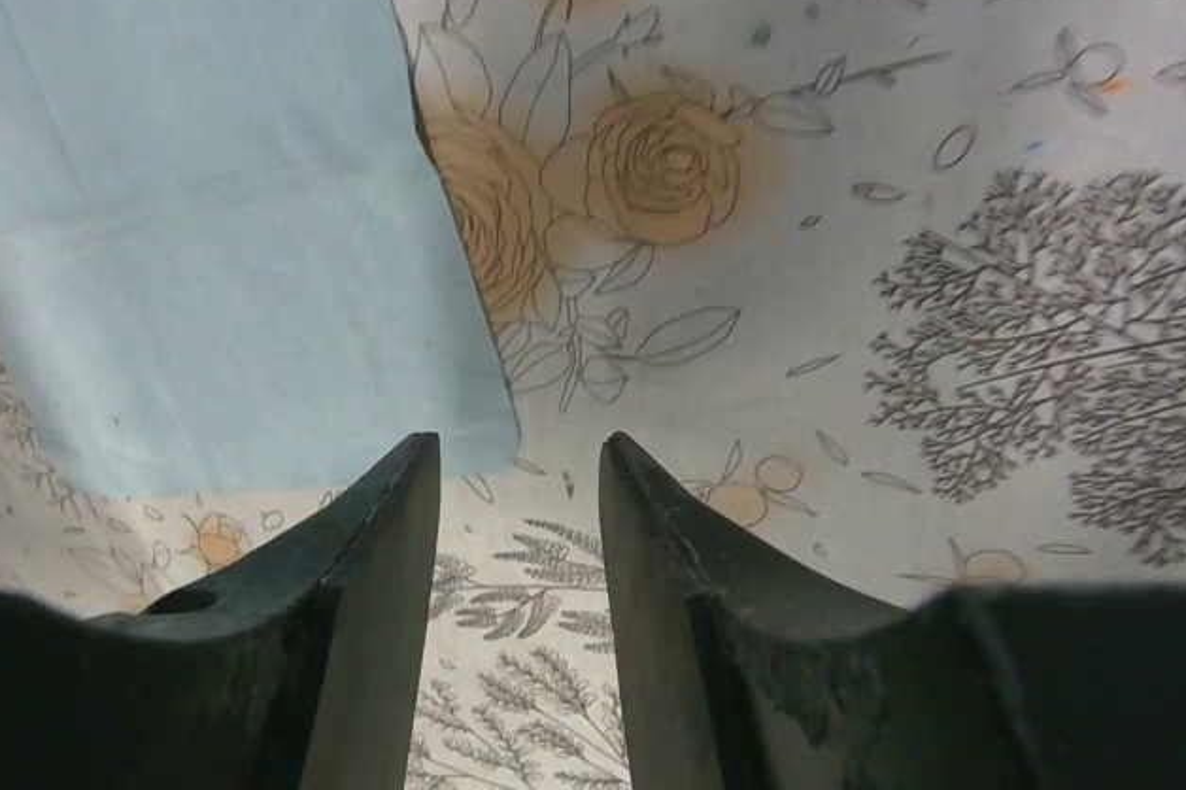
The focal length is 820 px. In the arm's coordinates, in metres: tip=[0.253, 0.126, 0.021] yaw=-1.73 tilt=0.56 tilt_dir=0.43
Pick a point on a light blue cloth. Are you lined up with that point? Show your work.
Light blue cloth: pixel (127, 38)
Where the gripper would land: (546, 403)
Offset right in the picture ≈ -0.088 m
Offset up in the picture ≈ 0.068 m
Picture right, in the arm's axes = (cos(yaw), sin(yaw)) = (cos(-1.73), sin(-1.73)) = (-0.159, -0.987)
Picture up, in the arm's axes = (-sin(yaw), cos(yaw)) = (0.987, -0.159)
Move = offset right · picture right + offset up · picture up = -0.088 · (-0.159, -0.987) + 0.068 · (0.987, -0.159) = (0.081, 0.076) m
Goal = tip + move = (0.253, 0.126) + (0.081, 0.076) = (0.334, 0.202) m
Length of the move = √(0.081² + 0.076²) = 0.111 m
Lined up (within 0.02 m)? 0.111 ≥ 0.02, so no
